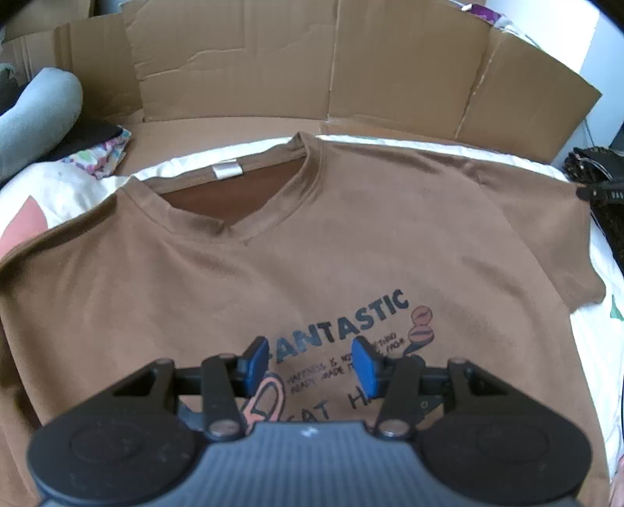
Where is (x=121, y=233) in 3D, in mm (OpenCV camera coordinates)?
(-163, -29, 206)

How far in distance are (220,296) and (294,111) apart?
0.34m

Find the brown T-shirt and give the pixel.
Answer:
[218, 281]

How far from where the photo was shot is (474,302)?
21.0 cm

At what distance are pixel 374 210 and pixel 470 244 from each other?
101 millimetres

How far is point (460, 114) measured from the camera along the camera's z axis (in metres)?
0.36

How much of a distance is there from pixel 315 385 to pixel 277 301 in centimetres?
6.3

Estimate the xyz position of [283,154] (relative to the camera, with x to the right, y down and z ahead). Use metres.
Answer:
(-0.028, -0.115, 0.278)

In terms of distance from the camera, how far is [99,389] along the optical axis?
0.481ft

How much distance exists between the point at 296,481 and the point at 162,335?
16.5cm

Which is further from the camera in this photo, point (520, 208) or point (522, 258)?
point (520, 208)

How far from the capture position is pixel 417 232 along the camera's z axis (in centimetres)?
24.0

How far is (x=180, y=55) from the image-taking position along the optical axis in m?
0.29

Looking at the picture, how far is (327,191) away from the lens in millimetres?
254

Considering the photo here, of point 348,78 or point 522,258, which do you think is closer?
point 522,258

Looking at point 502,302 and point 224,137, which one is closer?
point 502,302

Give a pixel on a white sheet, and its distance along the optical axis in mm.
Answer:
(70,187), 200 mm

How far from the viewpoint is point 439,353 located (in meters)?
0.18

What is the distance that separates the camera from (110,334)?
6.57 inches

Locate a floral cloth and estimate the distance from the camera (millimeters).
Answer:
(103, 154), 257 millimeters
